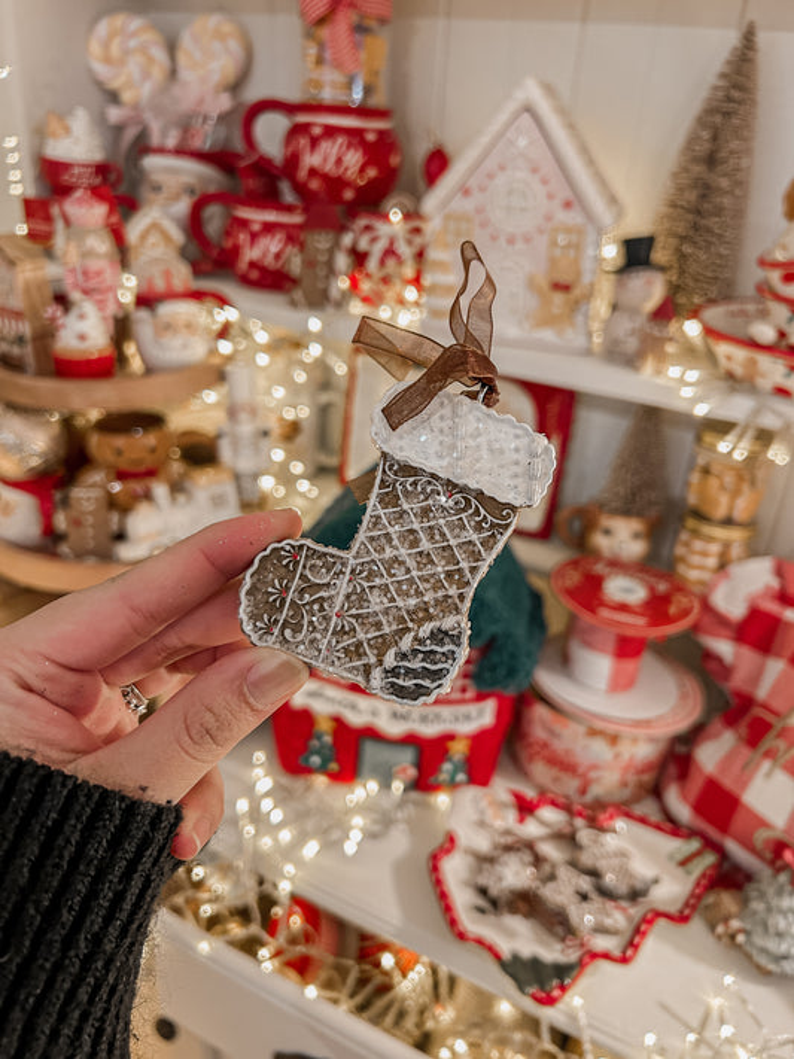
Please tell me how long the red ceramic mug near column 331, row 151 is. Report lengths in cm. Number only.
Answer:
13.6
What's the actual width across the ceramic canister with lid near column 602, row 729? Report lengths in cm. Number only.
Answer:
14.1
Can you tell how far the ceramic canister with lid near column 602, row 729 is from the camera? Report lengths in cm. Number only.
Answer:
81.0
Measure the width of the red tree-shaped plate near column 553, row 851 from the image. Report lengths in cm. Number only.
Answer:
19.9
